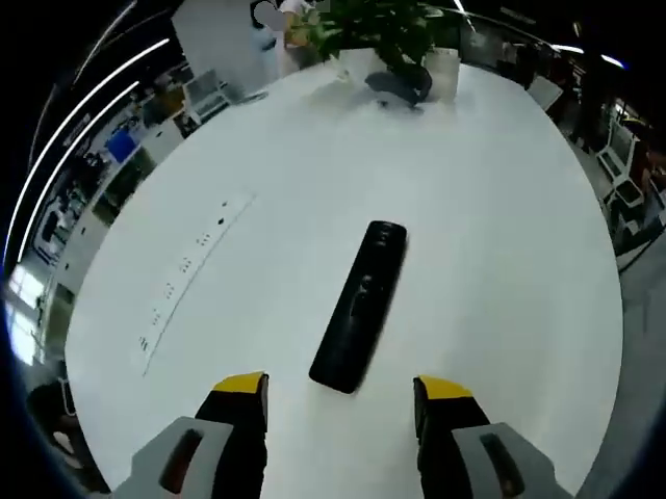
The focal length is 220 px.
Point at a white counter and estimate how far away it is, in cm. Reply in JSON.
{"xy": [500, 229], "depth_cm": 19.7}
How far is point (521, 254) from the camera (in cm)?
18.0
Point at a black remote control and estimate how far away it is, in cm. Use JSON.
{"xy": [360, 307], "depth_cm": 17.2}
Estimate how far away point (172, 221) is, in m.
0.291
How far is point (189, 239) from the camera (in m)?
0.259
